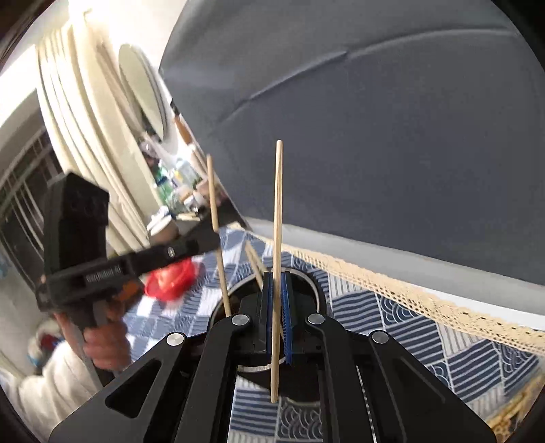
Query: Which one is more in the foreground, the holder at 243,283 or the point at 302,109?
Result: The holder at 243,283 is closer to the camera.
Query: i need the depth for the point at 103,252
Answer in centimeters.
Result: About 16.1cm.
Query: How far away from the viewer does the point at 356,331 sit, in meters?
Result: That's 0.252m.
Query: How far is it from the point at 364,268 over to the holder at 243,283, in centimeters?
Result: It's about 23.5cm.
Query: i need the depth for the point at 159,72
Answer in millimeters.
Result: About 486mm.
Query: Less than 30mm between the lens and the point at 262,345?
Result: no
